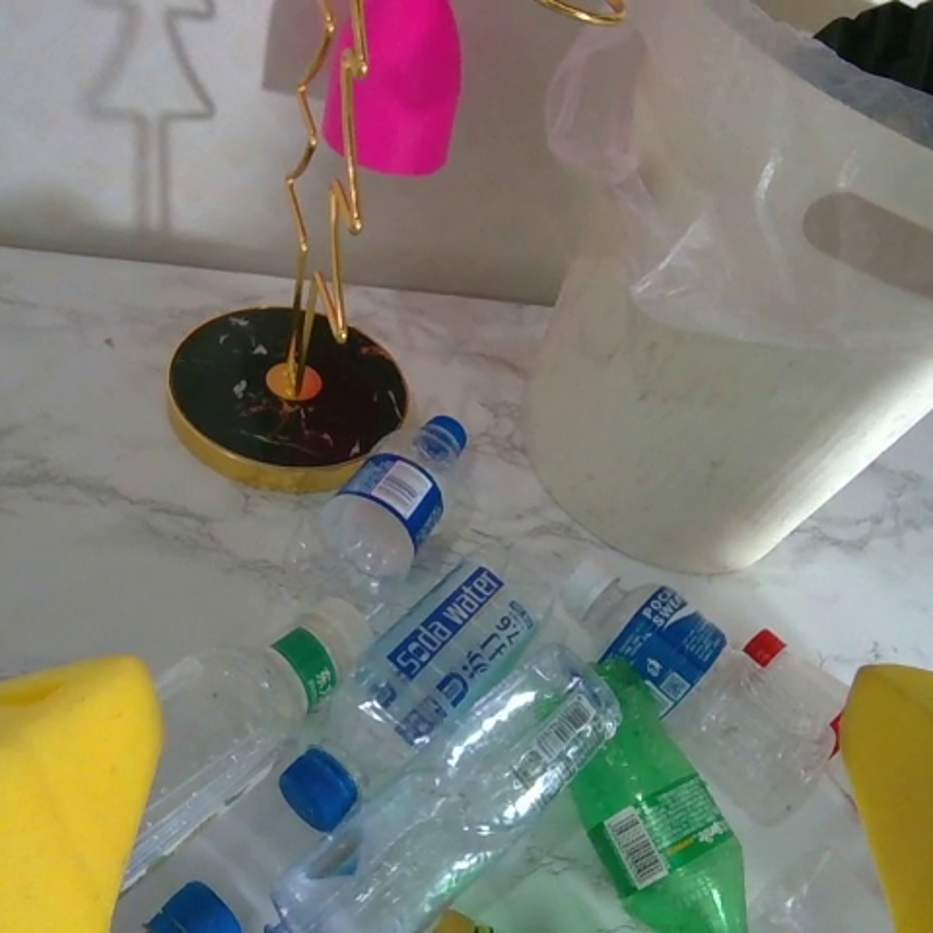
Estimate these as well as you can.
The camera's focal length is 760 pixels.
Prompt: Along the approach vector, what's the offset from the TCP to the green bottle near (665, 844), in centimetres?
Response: 13.9 centimetres in the pointing direction.

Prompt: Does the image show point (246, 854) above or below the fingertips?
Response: Point (246, 854) appears below the fingertips in the image.

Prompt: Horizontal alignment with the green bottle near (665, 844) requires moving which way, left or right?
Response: Confirmed: right.

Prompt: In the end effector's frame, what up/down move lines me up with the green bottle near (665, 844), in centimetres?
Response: Go 23.5 centimetres down.

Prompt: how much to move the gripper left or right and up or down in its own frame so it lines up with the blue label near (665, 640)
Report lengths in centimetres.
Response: Go 8.6 centimetres to the right and 20.5 centimetres down.

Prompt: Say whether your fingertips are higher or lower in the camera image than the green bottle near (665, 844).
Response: The fingertips are higher in the camera image.

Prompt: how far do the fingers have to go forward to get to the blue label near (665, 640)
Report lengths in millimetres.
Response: 235 millimetres from the fingertips.

